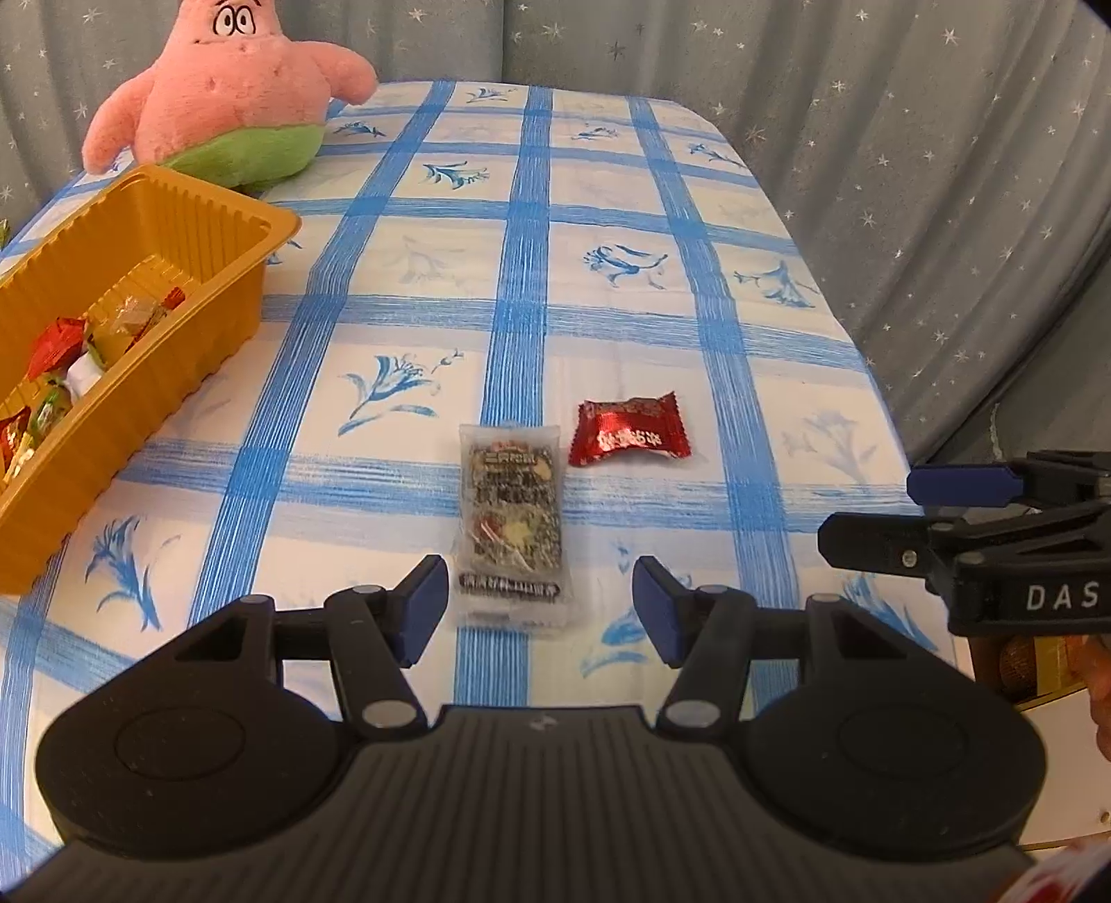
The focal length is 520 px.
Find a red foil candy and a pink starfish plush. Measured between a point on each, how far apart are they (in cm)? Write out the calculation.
Red foil candy: pixel (629, 435), depth ~ 22.8 cm
Pink starfish plush: pixel (230, 91), depth ~ 24.9 cm
Difference across the image ~ 35.0 cm
Depth difference = 24.9 - 22.8 = 2.1 cm
Straight-line distance = sqrt(difference across the image**2 + depth difference**2) = sqrt(35.0**2 + 2.1**2) = 35.1 cm
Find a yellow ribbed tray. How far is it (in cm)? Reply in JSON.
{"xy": [139, 417], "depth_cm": 19.8}
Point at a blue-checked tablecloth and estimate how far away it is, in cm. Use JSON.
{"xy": [625, 209], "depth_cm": 35.9}
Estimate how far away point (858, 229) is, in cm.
72.0
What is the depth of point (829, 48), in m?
0.492
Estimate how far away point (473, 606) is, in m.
0.173
